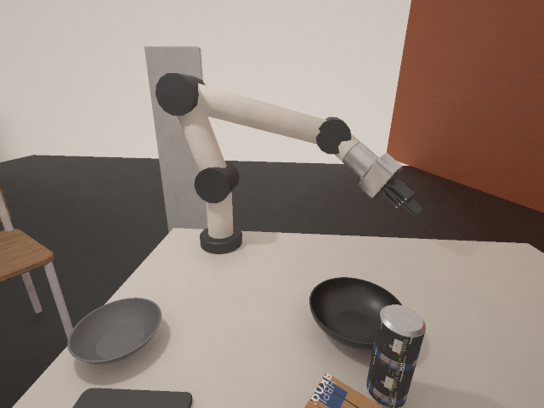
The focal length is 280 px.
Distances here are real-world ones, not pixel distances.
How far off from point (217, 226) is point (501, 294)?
66.3 cm

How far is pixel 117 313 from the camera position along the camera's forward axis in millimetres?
505

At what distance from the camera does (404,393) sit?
363 mm

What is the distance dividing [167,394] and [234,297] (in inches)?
8.50

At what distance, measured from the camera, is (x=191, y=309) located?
54.1 cm

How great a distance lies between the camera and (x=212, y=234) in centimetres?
73.8

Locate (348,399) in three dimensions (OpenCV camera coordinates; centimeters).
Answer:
(8.6, 21.8, 31.0)

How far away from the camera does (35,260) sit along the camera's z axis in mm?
1025

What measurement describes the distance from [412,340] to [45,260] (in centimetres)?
124.3

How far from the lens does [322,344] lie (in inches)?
18.47

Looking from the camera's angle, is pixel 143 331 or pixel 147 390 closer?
pixel 147 390

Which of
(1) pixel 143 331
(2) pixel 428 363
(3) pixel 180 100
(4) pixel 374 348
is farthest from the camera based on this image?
(3) pixel 180 100

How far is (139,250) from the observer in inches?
78.04

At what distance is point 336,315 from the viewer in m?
0.53

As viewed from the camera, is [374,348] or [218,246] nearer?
[374,348]

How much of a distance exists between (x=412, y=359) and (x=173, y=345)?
36.0cm

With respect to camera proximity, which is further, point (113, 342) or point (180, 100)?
point (180, 100)

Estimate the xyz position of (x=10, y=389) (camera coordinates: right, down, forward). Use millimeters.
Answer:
(-976, 694, 1040)

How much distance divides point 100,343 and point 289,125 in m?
0.58

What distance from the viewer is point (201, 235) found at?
2.464 feet

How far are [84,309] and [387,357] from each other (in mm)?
1587

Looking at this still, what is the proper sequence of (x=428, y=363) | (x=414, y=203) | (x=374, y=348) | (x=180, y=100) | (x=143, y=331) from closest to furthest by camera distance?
1. (x=374, y=348)
2. (x=428, y=363)
3. (x=143, y=331)
4. (x=180, y=100)
5. (x=414, y=203)

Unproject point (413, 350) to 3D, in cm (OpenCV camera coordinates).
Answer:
(16.9, 17.6, 33.3)
